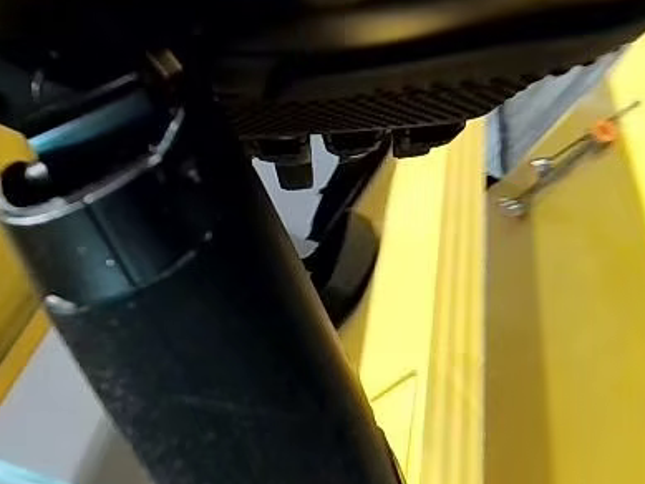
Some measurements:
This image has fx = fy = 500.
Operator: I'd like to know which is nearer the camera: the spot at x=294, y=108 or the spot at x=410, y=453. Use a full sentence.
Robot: In this photo, of the spot at x=294, y=108 and the spot at x=410, y=453, the one closer to the camera is the spot at x=294, y=108.
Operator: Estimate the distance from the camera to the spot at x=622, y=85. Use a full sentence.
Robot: The camera sees the spot at x=622, y=85 at a depth of 935 mm.
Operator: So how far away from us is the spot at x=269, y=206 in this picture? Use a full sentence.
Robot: The spot at x=269, y=206 has a depth from the camera of 61 mm.
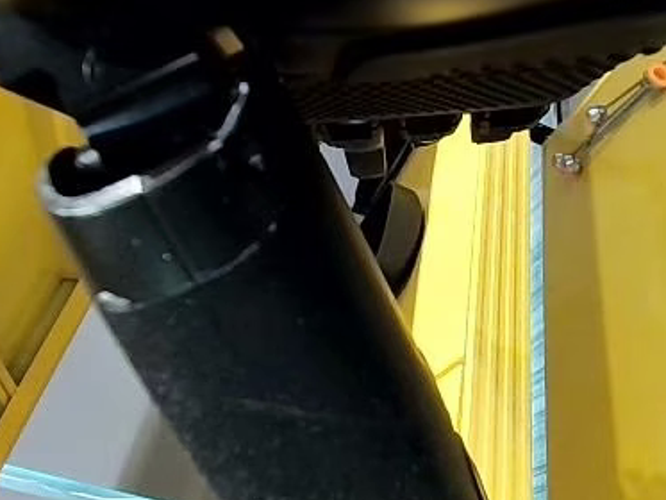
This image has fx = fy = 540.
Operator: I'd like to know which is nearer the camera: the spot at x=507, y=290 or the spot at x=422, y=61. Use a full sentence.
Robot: In this photo, of the spot at x=507, y=290 and the spot at x=422, y=61, the one closer to the camera is the spot at x=422, y=61.
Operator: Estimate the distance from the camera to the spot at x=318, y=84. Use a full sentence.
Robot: The camera sees the spot at x=318, y=84 at a depth of 66 mm.
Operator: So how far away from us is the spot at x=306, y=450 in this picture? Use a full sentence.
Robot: The spot at x=306, y=450 has a depth from the camera of 60 mm.
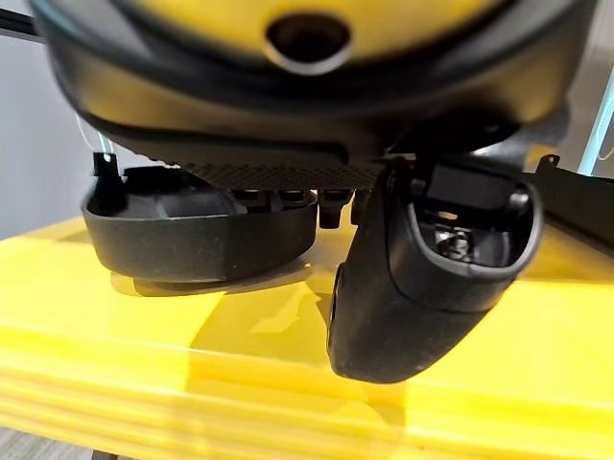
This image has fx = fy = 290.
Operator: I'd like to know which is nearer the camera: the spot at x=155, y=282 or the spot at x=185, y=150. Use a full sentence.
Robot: In this photo, of the spot at x=155, y=282 and the spot at x=185, y=150, the one closer to the camera is the spot at x=185, y=150.
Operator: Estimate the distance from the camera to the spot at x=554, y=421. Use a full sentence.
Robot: The camera sees the spot at x=554, y=421 at a depth of 105 mm.
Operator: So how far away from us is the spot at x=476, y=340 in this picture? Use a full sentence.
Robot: The spot at x=476, y=340 has a depth from the camera of 136 mm.
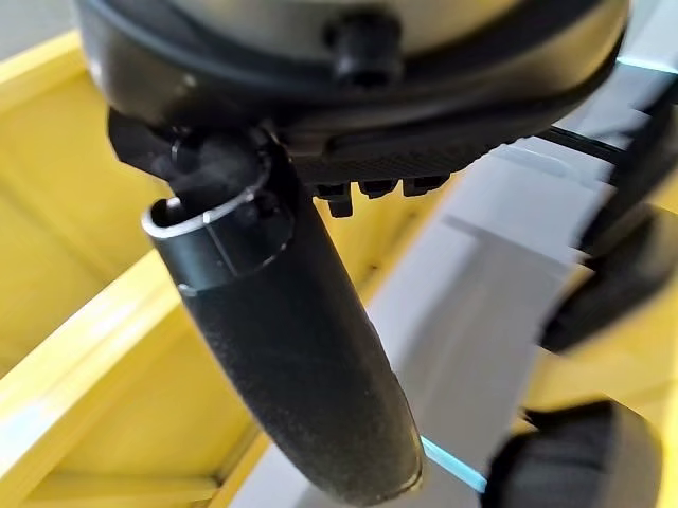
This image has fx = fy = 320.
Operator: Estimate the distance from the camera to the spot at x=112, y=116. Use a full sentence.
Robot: The camera sees the spot at x=112, y=116 at a depth of 52 mm.
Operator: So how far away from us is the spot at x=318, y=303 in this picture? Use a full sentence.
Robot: The spot at x=318, y=303 has a depth from the camera of 57 mm.
